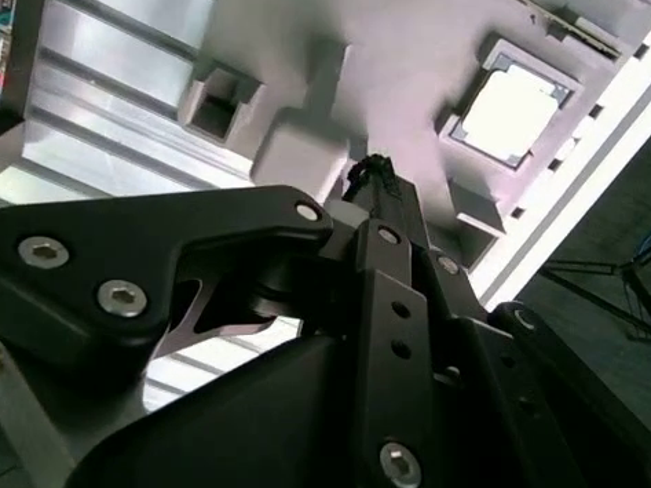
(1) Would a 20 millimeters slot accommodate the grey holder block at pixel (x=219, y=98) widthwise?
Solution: no
